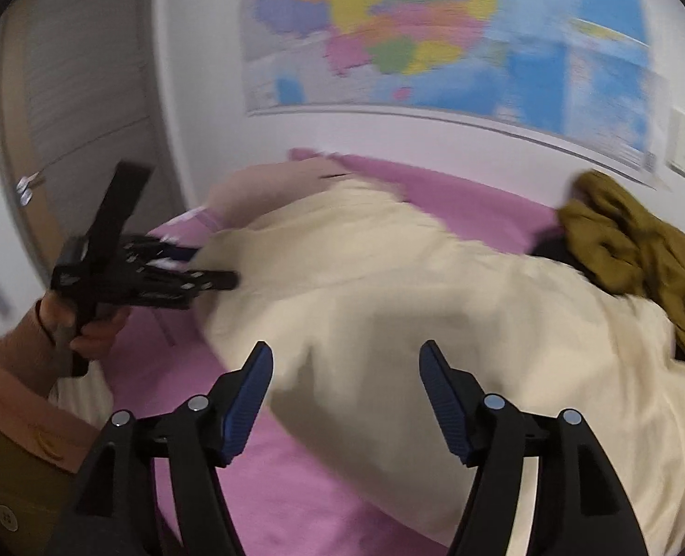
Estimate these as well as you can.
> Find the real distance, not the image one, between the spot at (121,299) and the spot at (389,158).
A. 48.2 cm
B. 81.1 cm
A
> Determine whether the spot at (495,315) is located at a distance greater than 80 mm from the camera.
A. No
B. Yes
B
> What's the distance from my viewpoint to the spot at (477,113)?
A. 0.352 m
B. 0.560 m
A
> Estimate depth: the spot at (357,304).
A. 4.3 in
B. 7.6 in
B
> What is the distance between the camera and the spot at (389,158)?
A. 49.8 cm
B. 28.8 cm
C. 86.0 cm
A
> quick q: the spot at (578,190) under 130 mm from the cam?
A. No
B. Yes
A
